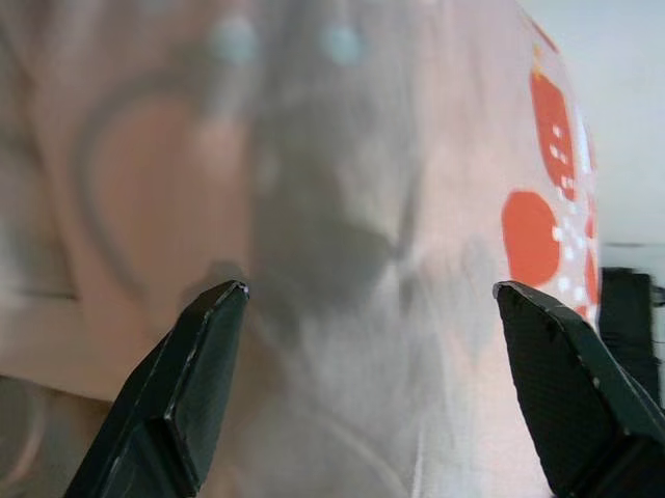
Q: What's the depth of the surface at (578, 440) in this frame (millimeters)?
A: 73 millimetres
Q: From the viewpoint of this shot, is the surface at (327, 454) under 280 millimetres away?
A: yes
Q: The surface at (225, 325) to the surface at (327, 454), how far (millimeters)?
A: 53 millimetres
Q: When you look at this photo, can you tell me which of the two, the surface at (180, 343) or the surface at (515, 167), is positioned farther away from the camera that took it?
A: the surface at (515, 167)
